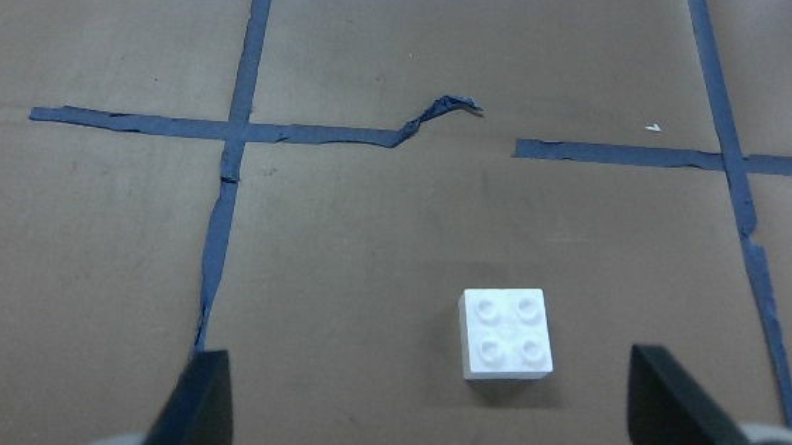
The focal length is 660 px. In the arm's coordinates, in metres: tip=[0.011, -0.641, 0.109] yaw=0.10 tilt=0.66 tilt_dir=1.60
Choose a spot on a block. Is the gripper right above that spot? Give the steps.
Block: at (505, 334)
Spot straight below the gripper: (398, 425)
Error right in the image ≈ 0.041 m
Error up in the image ≈ 0.029 m
Image right, in the arm's axes = (cos(yaw), sin(yaw)) = (cos(0.10), sin(0.10)) = (0.995, 0.100)
Image up, in the arm's axes = (-sin(yaw), cos(yaw)) = (-0.100, 0.995)
Move = error right × image right + error up × image up = 0.041 × (0.995, 0.100) + 0.029 × (-0.100, 0.995) = (0.038, 0.033) m
New position = tip + move = (0.011, -0.641) + (0.038, 0.033) = (0.049, -0.608) m
Distance to move = √(0.038² + 0.033²) = 0.050 m
Lined up (within 0.02 m)? 0.050 ≥ 0.02, so no
